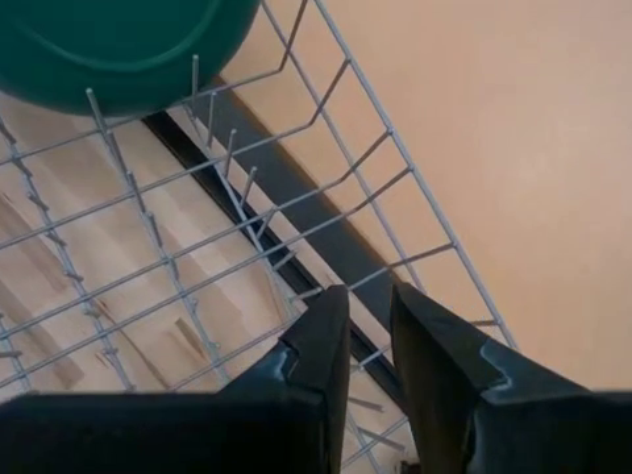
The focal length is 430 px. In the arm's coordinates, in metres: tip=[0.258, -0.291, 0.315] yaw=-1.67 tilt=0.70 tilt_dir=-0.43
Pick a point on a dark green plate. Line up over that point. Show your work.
Dark green plate: pixel (46, 48)
Spot straight below the gripper: (246, 354)
Gap right in the image ≈ -0.153 m
Gap up in the image ≈ 0.180 m
Image right, in the arm's axes = (cos(yaw), sin(yaw)) = (cos(-1.67), sin(-1.67)) = (-0.099, -0.995)
Image up, in the arm's axes = (-sin(yaw), cos(yaw)) = (0.995, -0.099)
Move = gap right * image right + gap up * image up = -0.153 * (-0.099, -0.995) + 0.180 * (0.995, -0.099) = (0.194, 0.134) m
Goal = tip + move = (0.258, -0.291) + (0.194, 0.134) = (0.452, -0.157) m
Distance to move = sqrt(0.194^2 + 0.134^2) = 0.236 m
Already lined up (within 0.02 m)? 0.236 >= 0.02, so no
